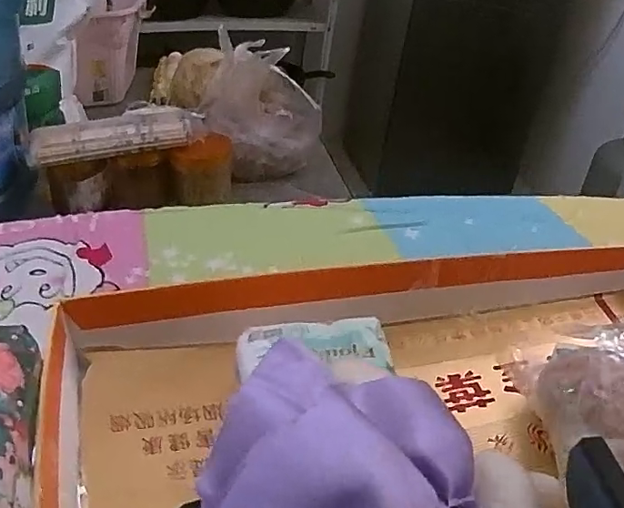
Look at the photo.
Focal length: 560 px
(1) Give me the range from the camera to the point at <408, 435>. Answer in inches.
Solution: About 3.5in from the camera.
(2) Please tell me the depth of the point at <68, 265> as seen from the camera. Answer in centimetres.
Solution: It's 26.3cm away.
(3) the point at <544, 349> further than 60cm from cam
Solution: No
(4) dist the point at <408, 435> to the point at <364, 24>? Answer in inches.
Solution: They're about 80.1in apart.
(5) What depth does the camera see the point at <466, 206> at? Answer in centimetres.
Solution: Maybe 34.5cm.
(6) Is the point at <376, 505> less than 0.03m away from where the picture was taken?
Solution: No
